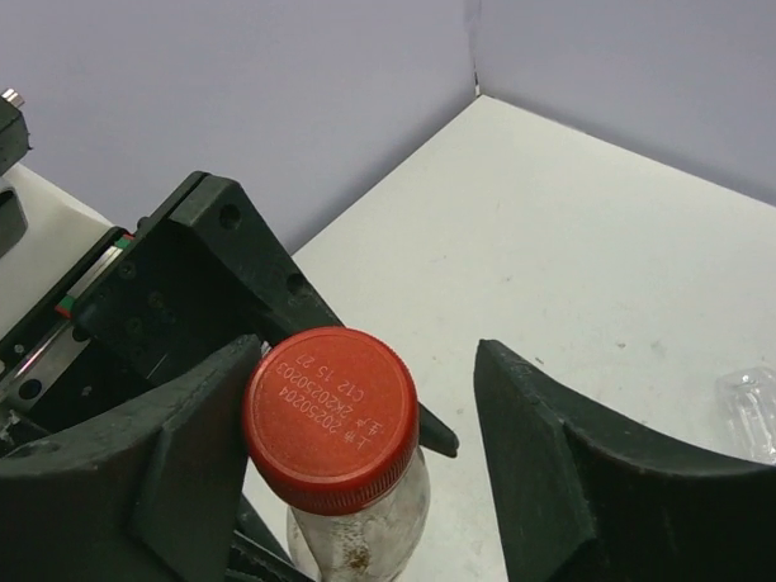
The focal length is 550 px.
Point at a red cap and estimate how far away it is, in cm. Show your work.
Pixel: (331, 403)
Opposite edges: (330, 327), (330, 515)
Size in pixels = 515 - 327 = 188 px
True size ≈ 4.1 cm
Depth = focal length · true size / size in pixels = 550 · 4.1 / 188 = 12.0 cm
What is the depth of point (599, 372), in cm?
61.3
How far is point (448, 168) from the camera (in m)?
0.873
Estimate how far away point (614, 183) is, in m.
0.772
